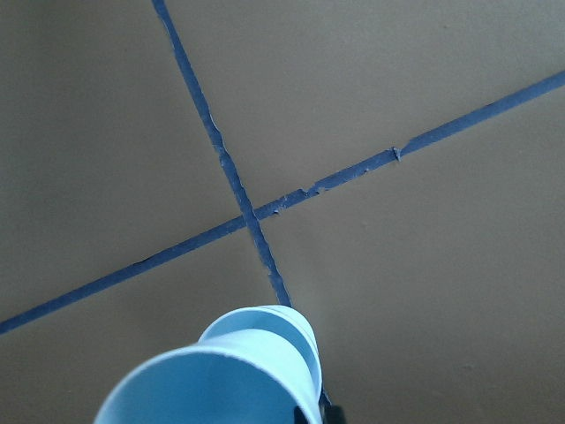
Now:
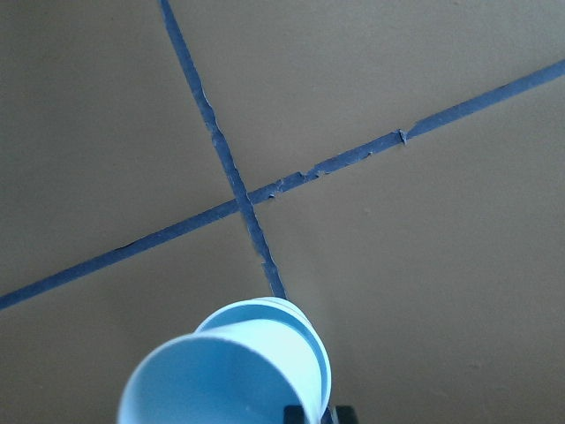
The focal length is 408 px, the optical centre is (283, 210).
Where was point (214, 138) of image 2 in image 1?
[221, 159]
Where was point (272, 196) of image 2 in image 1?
[276, 212]
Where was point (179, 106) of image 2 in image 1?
[189, 130]
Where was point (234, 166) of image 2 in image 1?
[240, 185]
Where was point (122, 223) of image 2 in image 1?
[138, 240]
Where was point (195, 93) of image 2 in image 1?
[203, 117]
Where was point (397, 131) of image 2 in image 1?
[391, 148]
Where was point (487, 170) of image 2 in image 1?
[477, 183]
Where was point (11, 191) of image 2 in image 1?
[36, 211]
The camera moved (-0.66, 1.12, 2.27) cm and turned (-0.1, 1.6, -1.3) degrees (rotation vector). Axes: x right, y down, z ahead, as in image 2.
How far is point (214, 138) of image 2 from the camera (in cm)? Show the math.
In image 1: (221, 159)
Lens distortion: small
With the camera's turn undone = (221, 159) rotated by (0.1, -1.6, 1.3) degrees = (210, 157)
Disparity in y = 157 - 138 = 19 px
Pixels from centre = 157 - 210 = -53 px
Depth = (focal length * move down - pixels from centre * move ahead) / disparity = (408 * 1.12 - (-53) * 2.27) / 19 = (456.96 - (-120.31)) / 19 = 577.27 / 19 = 30.4 cm
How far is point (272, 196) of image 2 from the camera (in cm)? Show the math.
In image 1: (276, 212)
Lens distortion: small
With the camera's turn undone = (276, 212) rotated by (0.1, -1.6, 1.3) degrees = (265, 211)
Disparity in y = 211 - 196 = 15 px
Pixels from centre = 211 - 210 = 1 px
Depth = (focal length * move down - pixels from centre * move ahead) / disparity = (408 * 1.12 - 1 * 2.27) / 15 = (456.96 - 2.27) / 15 = 454.69 / 15 = 30.3 cm
